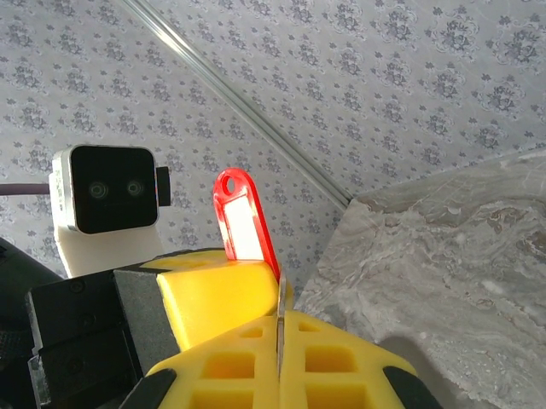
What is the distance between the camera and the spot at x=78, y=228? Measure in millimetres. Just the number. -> 149
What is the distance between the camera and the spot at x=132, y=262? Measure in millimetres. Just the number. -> 175
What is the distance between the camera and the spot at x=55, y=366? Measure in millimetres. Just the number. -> 125
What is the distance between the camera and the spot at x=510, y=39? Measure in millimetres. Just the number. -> 460
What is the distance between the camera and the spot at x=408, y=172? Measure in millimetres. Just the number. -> 770
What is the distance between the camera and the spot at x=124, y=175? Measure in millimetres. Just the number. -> 164
